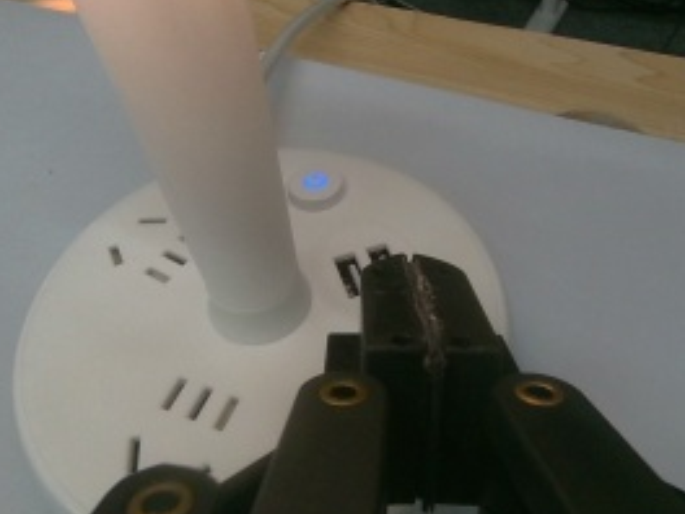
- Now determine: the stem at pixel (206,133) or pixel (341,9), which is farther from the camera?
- pixel (341,9)
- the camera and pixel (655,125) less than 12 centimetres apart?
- no
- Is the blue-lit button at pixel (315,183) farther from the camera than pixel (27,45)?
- no
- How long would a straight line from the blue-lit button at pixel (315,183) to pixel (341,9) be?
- roughly 22 centimetres
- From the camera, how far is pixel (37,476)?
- roughly 11 centimetres
